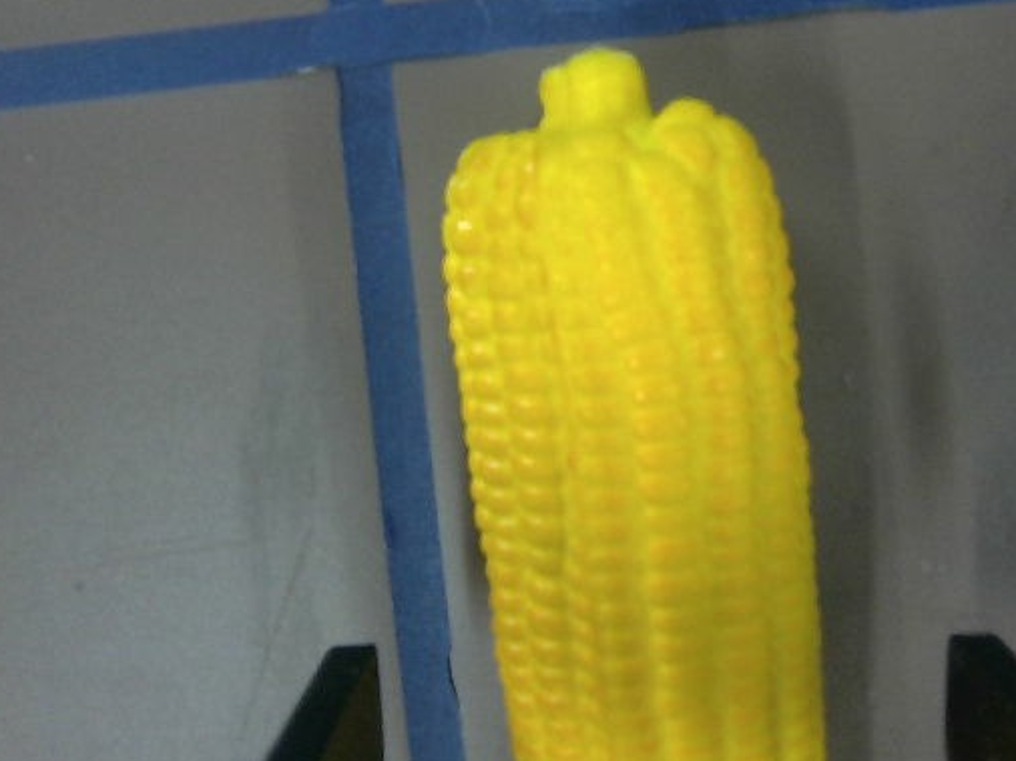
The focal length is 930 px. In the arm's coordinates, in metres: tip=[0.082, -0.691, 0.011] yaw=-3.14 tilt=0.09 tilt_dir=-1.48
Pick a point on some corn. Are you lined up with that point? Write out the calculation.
Corn: pixel (621, 282)
Spot straight below the gripper: (657, 662)
Offset right in the image ≈ -0.006 m
Offset up in the image ≈ 0.065 m
Image right, in the arm's axes = (cos(yaw), sin(yaw)) = (cos(-3.14), sin(-3.14)) = (-1.000, -0.002)
Image up, in the arm's axes = (-sin(yaw), cos(yaw)) = (0.002, -1.000)
Move = offset right * image right + offset up * image up = -0.006 * (-1.000, -0.002) + 0.065 * (0.002, -1.000) = (0.006, -0.065) m
New position = tip + move = (0.082, -0.691) + (0.006, -0.065) = (0.088, -0.756) m
Distance to move = sqrt(0.006^2 + (-0.065)^2) = 0.065 m
Lined up (within 0.02 m)? 0.065 >= 0.02, so no
